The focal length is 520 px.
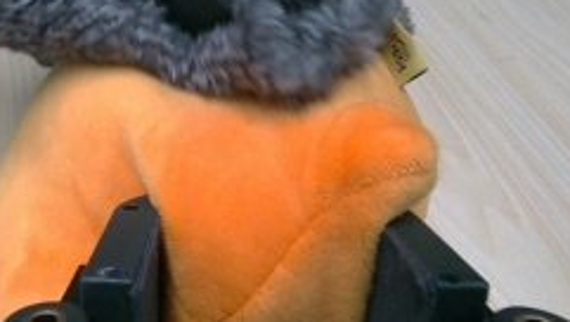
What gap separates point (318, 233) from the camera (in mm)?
83

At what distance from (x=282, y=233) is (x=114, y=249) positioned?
0.027 meters

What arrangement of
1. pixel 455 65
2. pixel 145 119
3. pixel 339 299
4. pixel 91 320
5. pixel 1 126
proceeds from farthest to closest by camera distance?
pixel 455 65
pixel 1 126
pixel 145 119
pixel 339 299
pixel 91 320

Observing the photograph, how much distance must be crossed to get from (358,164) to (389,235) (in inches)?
0.49

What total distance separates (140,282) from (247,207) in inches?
0.95

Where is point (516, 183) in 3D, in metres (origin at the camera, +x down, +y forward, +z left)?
(0.011, 0.260, -0.108)

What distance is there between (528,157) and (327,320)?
0.726 feet

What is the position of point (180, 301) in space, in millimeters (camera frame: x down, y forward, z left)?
(24, 84, 18)

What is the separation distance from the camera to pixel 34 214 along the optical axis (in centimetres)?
10.1

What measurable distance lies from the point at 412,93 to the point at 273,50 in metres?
0.208

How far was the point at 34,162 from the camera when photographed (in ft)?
0.345

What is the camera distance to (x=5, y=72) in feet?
0.809

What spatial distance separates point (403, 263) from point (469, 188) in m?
0.186

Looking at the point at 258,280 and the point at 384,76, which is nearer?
the point at 258,280

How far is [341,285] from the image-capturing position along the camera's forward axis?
85mm

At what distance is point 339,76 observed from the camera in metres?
0.108

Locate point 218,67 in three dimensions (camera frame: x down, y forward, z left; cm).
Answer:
(-1.9, 10.4, 1.4)

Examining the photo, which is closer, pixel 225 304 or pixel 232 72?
pixel 225 304

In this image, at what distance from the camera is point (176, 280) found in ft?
0.276

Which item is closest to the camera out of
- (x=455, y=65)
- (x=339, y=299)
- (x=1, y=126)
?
(x=339, y=299)

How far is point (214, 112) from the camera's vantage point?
0.107m

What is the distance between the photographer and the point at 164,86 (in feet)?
0.366
